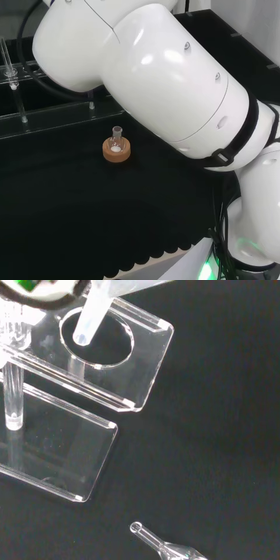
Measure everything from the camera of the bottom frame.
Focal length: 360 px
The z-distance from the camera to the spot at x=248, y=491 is 42.3 cm.
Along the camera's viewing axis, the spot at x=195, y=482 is 40.8 cm out.
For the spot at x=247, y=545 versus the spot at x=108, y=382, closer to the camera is the spot at x=108, y=382.
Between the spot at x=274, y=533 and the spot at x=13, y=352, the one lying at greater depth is the spot at x=274, y=533.
